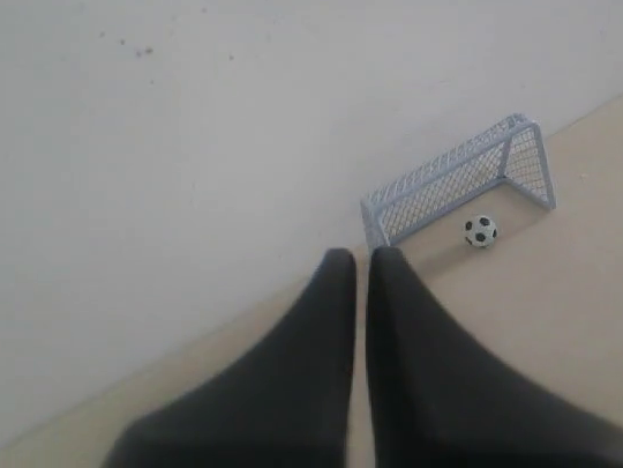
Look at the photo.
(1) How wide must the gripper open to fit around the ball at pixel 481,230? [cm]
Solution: 3.8 centimeters
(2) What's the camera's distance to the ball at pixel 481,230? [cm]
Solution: 65.0 centimeters
